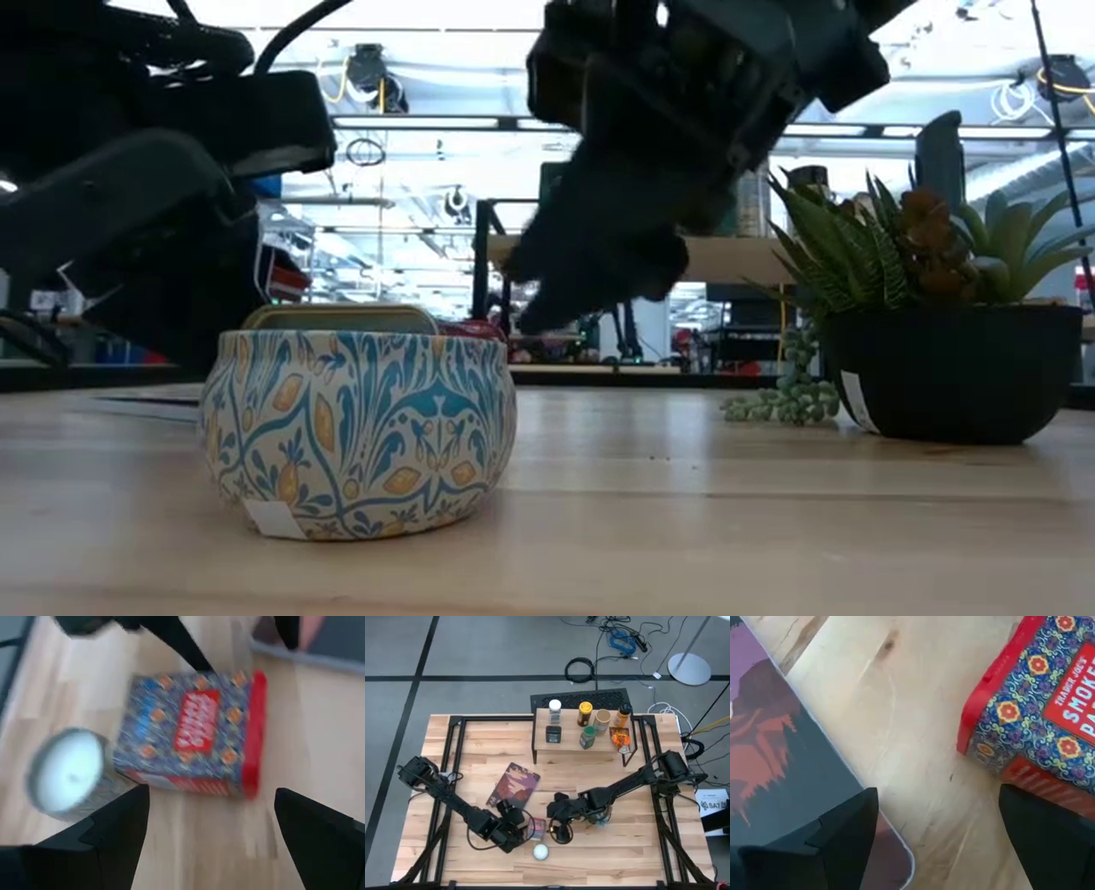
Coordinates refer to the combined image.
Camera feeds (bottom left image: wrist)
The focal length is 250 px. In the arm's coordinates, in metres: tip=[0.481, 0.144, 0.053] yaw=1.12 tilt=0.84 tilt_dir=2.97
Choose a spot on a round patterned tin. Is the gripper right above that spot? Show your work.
Round patterned tin: pixel (69, 771)
Where the gripper would land: (232, 817)
Gap right in the image: about -0.101 m
Gap up in the image: about 0.028 m
Image right, in the arm's axes = (cos(yaw), sin(yaw)) = (cos(1.12), sin(1.12)) = (0.436, 0.900)
Image up, in the arm's axes = (-sin(yaw), cos(yaw)) = (-0.900, 0.436)
Move = gap right * image right + gap up * image up = -0.101 * (0.436, 0.900) + 0.028 * (-0.900, 0.436) = (-0.069, -0.079) m
Target = tip + move = (0.481, 0.144) + (-0.069, -0.079) = (0.412, 0.065) m
Distance to move = sqrt((-0.069)^2 + (-0.079)^2) = 0.105 m
Lined up (within 0.02 m)? 0.105 >= 0.02, so no
